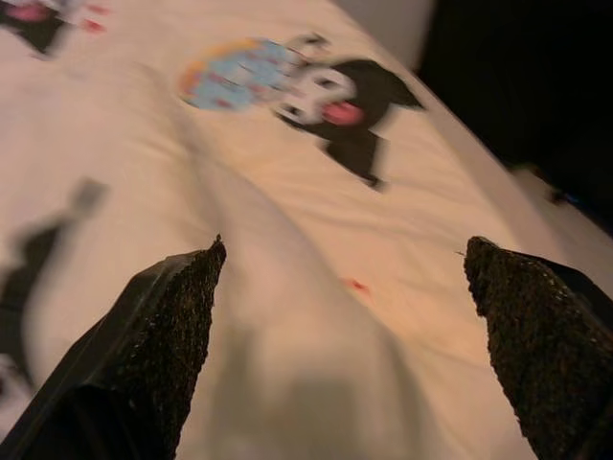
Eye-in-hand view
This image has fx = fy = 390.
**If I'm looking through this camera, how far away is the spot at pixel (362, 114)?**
approximately 16.0 inches

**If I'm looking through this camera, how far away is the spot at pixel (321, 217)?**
approximately 13.3 inches

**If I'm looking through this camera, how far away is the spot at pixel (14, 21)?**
approximately 19.6 inches

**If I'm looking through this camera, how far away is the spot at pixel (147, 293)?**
approximately 2.9 inches

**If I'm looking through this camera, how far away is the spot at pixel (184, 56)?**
approximately 18.6 inches

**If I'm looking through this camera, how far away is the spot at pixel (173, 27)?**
approximately 19.9 inches

